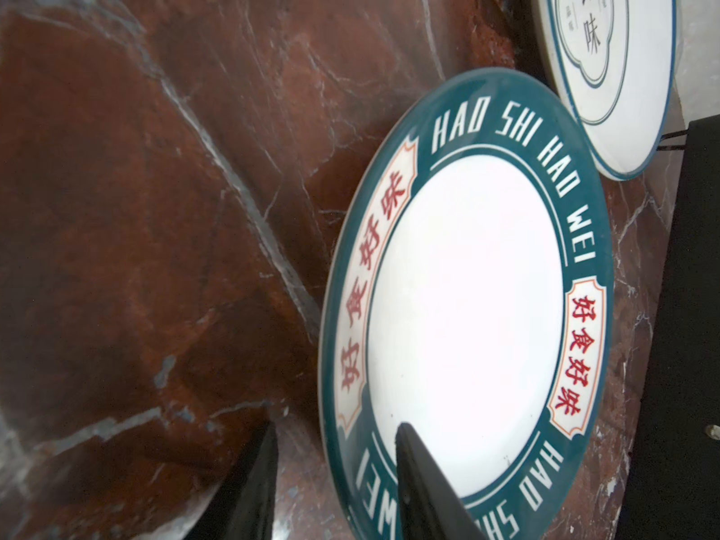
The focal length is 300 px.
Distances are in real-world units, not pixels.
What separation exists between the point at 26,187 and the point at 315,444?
0.342 feet

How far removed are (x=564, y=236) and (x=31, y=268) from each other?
23.0cm

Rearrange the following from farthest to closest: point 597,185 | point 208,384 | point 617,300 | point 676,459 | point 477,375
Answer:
point 617,300, point 676,459, point 597,185, point 477,375, point 208,384

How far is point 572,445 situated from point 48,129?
25.7cm

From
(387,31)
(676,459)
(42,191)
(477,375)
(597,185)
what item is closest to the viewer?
(42,191)

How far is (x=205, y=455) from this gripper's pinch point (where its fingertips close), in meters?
0.040

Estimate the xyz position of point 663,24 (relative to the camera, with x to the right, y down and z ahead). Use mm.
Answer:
(227, -173, 243)

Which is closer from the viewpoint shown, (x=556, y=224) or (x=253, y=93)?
(x=253, y=93)

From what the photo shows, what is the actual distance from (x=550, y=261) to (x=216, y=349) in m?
0.184

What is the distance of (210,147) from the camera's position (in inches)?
3.24

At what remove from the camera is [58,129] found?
0.063 m

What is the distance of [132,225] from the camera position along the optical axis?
2.85 inches

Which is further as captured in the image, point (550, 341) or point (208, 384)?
point (550, 341)

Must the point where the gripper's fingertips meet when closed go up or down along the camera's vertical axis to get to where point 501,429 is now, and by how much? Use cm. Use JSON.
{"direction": "down", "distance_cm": 2.9}

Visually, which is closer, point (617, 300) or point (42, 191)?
point (42, 191)

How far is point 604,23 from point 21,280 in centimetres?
33.0

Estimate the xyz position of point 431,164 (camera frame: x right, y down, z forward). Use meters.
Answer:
(0.027, -0.038, 0.118)

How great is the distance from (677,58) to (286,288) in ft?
1.649

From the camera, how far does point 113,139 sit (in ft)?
0.228

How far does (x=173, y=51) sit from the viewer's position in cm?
7.6

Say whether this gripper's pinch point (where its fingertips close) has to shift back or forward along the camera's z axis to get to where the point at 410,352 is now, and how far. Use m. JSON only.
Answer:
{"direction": "forward", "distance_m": 0.026}

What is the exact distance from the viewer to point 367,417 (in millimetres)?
104

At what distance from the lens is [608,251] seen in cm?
19.3

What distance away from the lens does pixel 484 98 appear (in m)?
0.121

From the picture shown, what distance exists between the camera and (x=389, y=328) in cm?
11.2

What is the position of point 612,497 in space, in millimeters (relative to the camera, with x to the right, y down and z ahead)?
(228, 194, 291)

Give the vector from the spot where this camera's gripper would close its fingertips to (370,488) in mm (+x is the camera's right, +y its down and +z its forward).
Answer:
(10, 16, 2)
